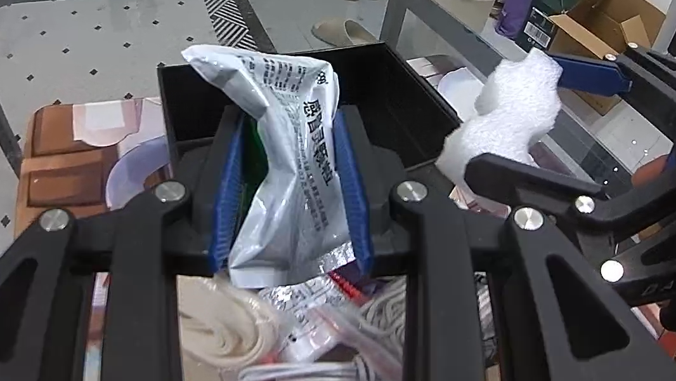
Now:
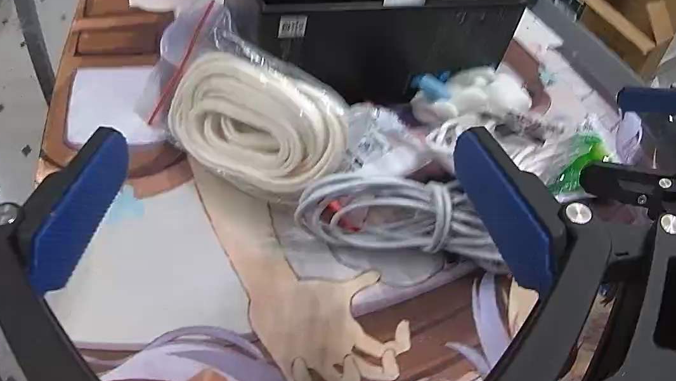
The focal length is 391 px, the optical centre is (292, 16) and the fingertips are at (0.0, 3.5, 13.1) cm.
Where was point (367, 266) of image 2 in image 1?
out of view
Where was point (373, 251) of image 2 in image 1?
out of view
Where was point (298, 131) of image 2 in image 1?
[230, 329]
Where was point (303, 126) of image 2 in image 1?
[234, 325]
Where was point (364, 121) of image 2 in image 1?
[299, 293]
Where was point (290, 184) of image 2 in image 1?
[228, 362]
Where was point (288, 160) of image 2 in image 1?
[225, 346]
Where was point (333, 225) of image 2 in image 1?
out of view
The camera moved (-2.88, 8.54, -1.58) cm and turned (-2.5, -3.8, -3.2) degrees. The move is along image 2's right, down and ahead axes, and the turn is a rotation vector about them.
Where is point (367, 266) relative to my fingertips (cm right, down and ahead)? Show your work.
Same point in image 1: out of view, so can't triangulate
Depth ≈ 14.6 cm
Right of the camera ≈ 3.3 cm
Down from the camera ≈ 11.1 cm
From the fingertips = (right, down, depth) - fingertips = (3.3, 11.1, 14.6) - (0.0, 3.5, 13.1) = (3.3, 7.6, 1.5) cm
If I closed now, would that point be between the fingertips? no
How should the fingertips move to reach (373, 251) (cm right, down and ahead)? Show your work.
Same point in image 1: out of view, so can't triangulate
Depth ≈ 15.2 cm
Right of the camera ≈ 3.7 cm
Down from the camera ≈ 10.7 cm
From the fingertips = (right, down, depth) - fingertips = (3.7, 10.7, 15.2) - (0.0, 3.5, 13.1) = (3.7, 7.2, 2.1) cm
If I closed now, would that point be between the fingertips? no
